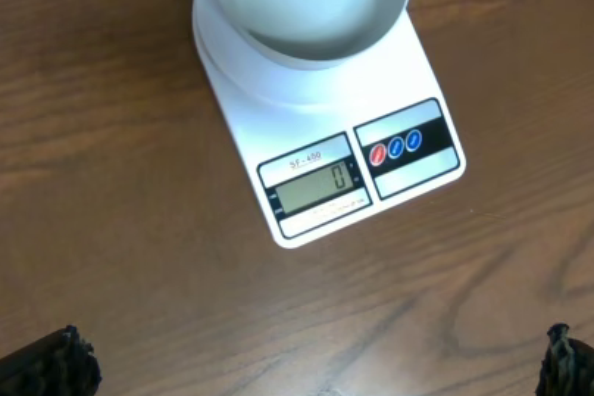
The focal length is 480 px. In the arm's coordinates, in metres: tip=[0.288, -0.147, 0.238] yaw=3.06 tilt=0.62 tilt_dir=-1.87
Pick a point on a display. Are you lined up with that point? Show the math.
Display: pixel (309, 189)
Where the gripper would land if it went straight down: (265, 293)
Error right in the picture ≈ 0.027 m
Error up in the picture ≈ 0.072 m
Picture right, in the arm's axes = (cos(yaw), sin(yaw)) = (cos(3.06), sin(3.06)) = (-0.997, 0.082)
Picture up, in the arm's axes = (-sin(yaw), cos(yaw)) = (-0.082, -0.997)
Move = error right × picture right + error up × picture up = 0.027 × (-0.997, 0.082) + 0.072 × (-0.082, -0.997) = (-0.033, -0.070) m
Goal = tip + move = (0.288, -0.147) + (-0.033, -0.070) = (0.255, -0.217) m
Distance to move = √((-0.033)² + (-0.070)²) = 0.077 m
Lined up (within 0.02 m)? 0.077 ≥ 0.02, so no
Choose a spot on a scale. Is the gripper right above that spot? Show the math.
Scale: pixel (344, 136)
Where the gripper would land if it went straight down: (265, 293)
Error right in the picture ≈ 0.050 m
Error up in the picture ≈ 0.110 m
Picture right, in the arm's axes = (cos(yaw), sin(yaw)) = (cos(3.06), sin(3.06)) = (-0.997, 0.082)
Picture up, in the arm's axes = (-sin(yaw), cos(yaw)) = (-0.082, -0.997)
Move = error right × picture right + error up × picture up = 0.050 × (-0.997, 0.082) + 0.110 × (-0.082, -0.997) = (-0.059, -0.106) m
Goal = tip + move = (0.288, -0.147) + (-0.059, -0.106) = (0.229, -0.253) m
Distance to move = √((-0.059)² + (-0.106)²) = 0.121 m
Lined up (within 0.02 m)? 0.121 ≥ 0.02, so no
